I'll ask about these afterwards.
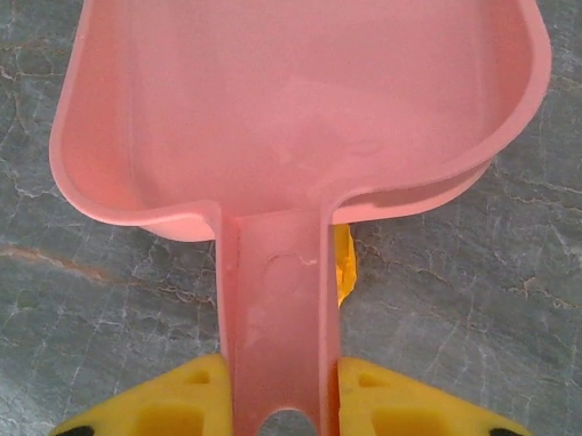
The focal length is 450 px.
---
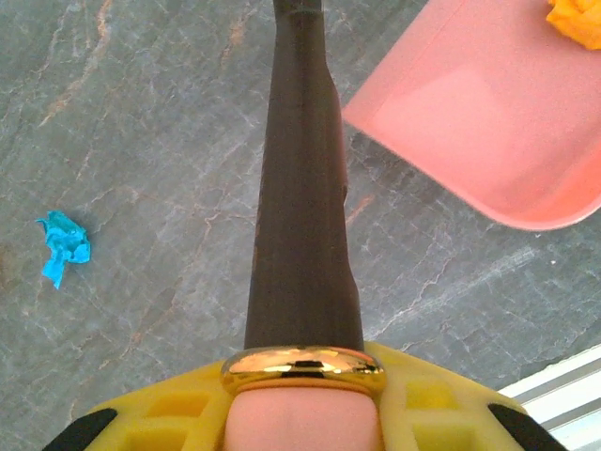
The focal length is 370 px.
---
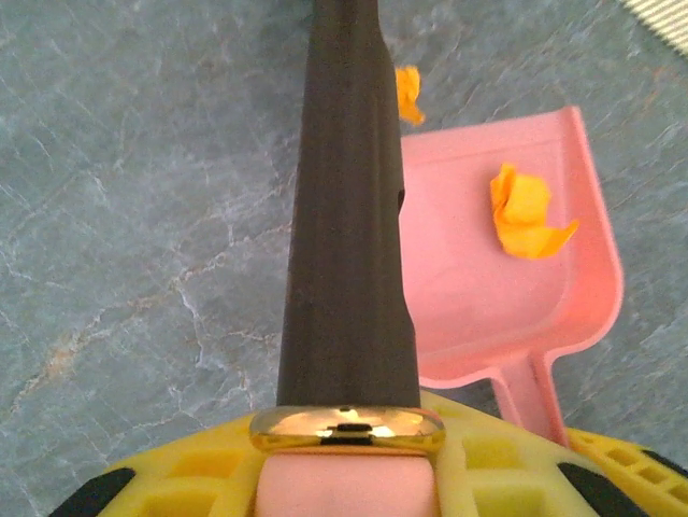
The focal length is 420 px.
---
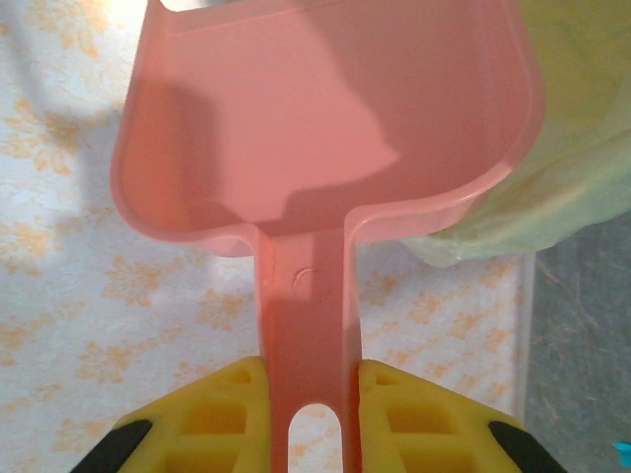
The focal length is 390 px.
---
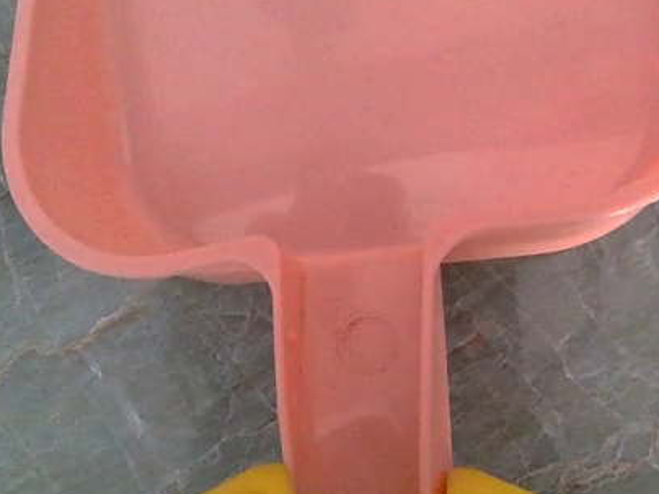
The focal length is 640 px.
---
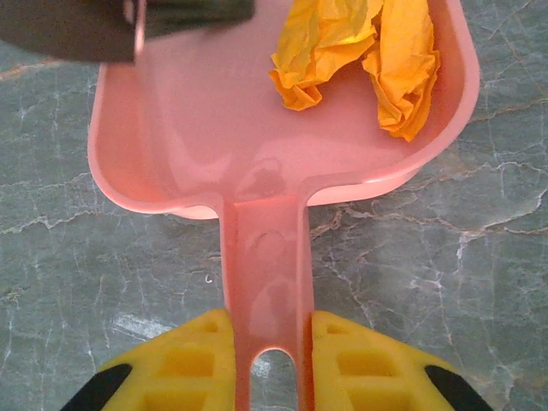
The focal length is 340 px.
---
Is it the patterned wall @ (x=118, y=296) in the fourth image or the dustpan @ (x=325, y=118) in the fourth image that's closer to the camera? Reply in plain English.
The closer one is the dustpan.

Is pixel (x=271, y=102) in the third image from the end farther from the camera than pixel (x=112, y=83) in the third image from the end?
no

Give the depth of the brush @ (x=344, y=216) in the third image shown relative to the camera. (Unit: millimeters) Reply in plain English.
79 millimetres, roughly.

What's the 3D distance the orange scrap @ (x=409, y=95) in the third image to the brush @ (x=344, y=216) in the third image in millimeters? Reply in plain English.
154 millimetres or so.

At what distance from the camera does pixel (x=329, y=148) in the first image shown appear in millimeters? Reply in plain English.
Maybe 144 millimetres.

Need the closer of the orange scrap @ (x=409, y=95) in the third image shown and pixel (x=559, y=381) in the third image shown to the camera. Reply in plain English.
the orange scrap @ (x=409, y=95) in the third image shown

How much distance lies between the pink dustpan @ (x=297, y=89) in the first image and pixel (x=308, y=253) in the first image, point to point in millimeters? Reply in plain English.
The distance is about 70 millimetres.

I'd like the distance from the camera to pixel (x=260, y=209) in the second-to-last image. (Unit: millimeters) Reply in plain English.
I'd say 146 millimetres.

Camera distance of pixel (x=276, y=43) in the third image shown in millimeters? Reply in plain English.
I'd say 206 millimetres.

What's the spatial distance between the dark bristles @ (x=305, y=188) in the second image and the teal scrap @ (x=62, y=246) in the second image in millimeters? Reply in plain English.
The distance is about 291 millimetres.

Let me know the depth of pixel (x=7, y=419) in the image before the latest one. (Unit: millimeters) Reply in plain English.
Its depth is about 153 millimetres.

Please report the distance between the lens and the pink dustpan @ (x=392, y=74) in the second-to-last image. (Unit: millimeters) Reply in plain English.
Close to 144 millimetres.

